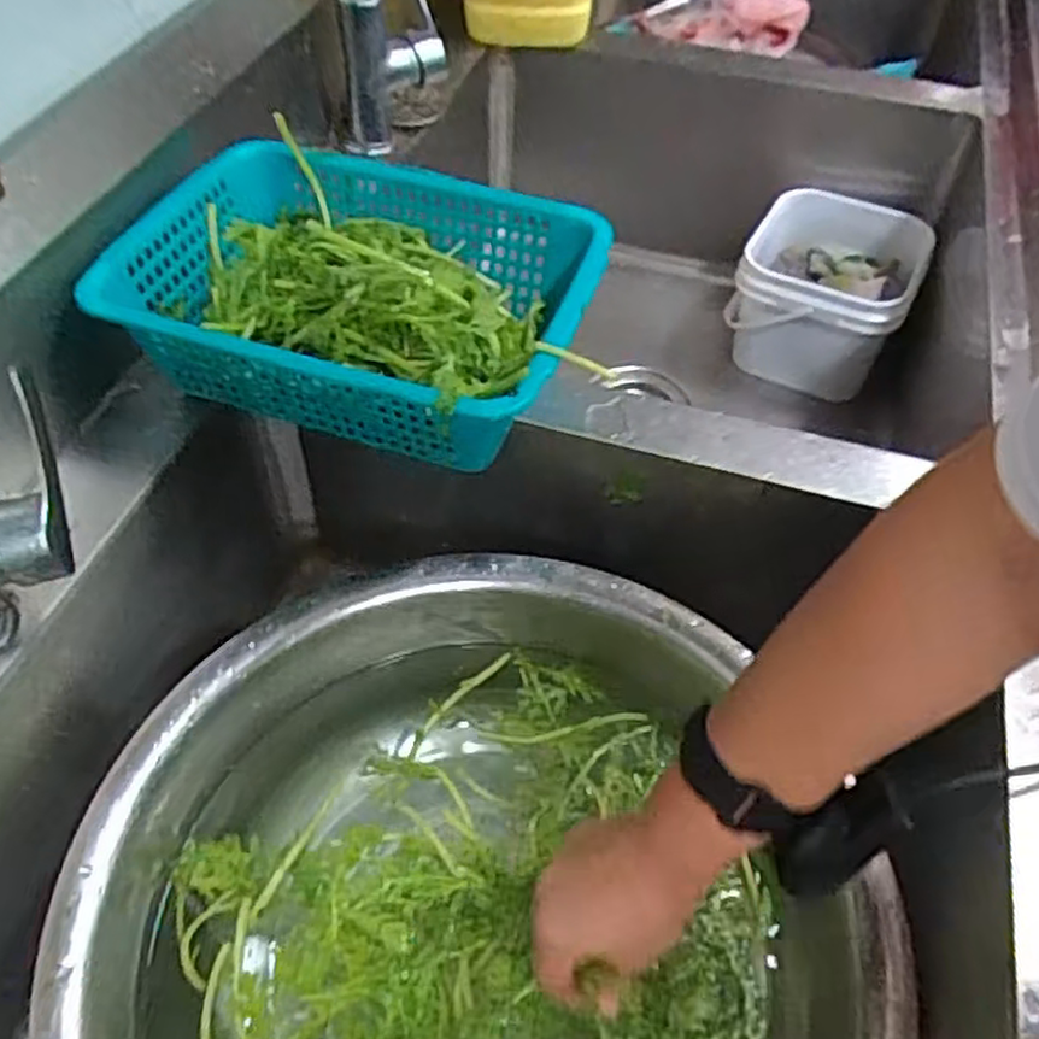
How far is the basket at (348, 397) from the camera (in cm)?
57.6
